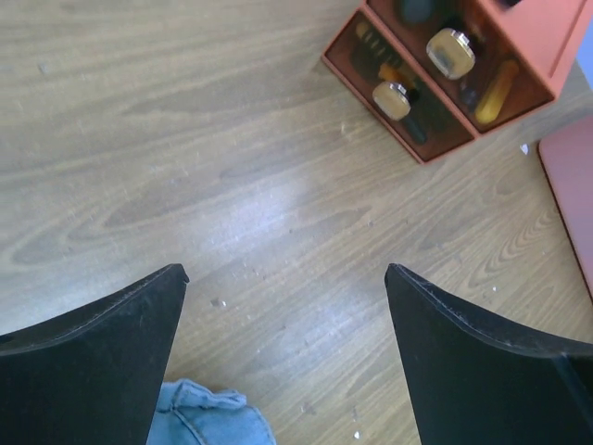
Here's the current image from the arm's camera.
1. Find out if the blue cloth at <205, 418> is farther than 46 centimetres from the camera
no
2. Does point <48, 392> or point <278, 188> sit farther from the camera?
point <278, 188>
3. Calculate the distance from the blue cloth at <205, 418> to point <505, 161>. I need it in centimetres. Round it. Spell it out.
forty-seven centimetres
